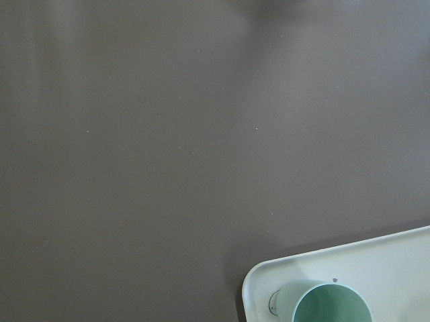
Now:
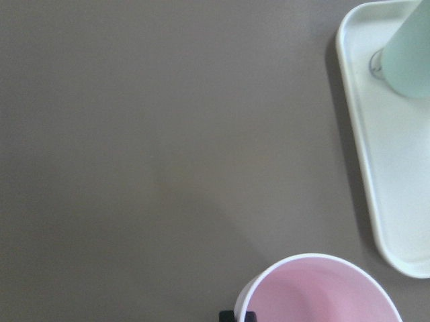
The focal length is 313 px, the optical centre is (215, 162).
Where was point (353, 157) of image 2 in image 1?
out of view
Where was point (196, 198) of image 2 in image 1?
out of view
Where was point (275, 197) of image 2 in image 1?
out of view
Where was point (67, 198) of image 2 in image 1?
out of view
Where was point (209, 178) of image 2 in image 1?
out of view
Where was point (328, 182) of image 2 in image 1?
out of view
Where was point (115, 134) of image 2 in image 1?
out of view
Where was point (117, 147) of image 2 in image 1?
out of view
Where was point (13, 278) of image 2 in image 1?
out of view
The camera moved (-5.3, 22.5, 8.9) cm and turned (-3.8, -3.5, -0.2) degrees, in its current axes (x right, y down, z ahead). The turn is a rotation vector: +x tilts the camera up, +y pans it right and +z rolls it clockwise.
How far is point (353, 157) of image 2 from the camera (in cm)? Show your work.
Match in image 1: out of view, so can't triangulate
Depth by eye: about 26.3 cm
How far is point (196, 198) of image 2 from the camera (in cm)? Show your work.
Match in image 1: out of view, so can't triangulate
Depth by eye: about 24.7 cm
